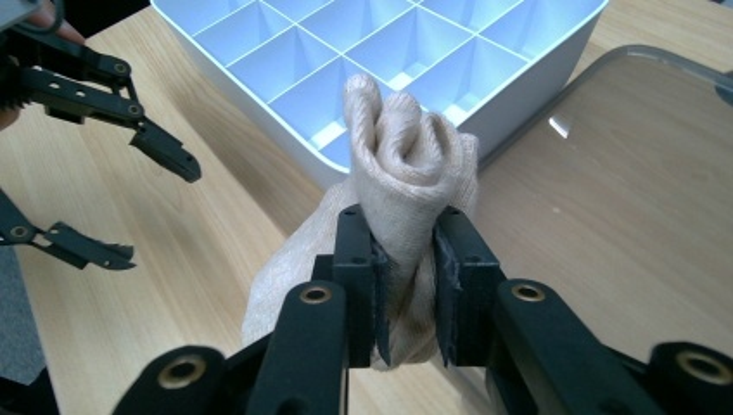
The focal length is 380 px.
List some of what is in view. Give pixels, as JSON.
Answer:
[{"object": "rolled beige sock", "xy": [407, 163]}]

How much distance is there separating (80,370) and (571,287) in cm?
32.2

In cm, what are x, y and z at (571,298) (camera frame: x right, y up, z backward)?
(12.4, -5.5, -22.6)

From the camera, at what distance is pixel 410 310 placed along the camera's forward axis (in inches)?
3.62

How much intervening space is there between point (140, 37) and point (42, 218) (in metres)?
0.24

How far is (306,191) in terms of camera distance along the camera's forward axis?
0.29m

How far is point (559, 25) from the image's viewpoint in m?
0.30

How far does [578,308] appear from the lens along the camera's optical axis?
22.3cm

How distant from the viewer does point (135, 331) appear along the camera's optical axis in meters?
0.26

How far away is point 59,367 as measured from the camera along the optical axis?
25.1 centimetres

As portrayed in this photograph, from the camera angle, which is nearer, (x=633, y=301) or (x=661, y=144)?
(x=633, y=301)

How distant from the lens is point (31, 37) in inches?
6.89

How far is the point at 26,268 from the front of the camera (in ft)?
0.97

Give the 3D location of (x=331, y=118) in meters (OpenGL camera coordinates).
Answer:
(-0.030, 0.075, -0.320)

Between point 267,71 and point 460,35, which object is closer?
point 460,35

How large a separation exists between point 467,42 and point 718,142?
0.19 metres

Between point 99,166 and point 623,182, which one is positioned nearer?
point 623,182

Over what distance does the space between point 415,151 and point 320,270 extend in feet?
0.11
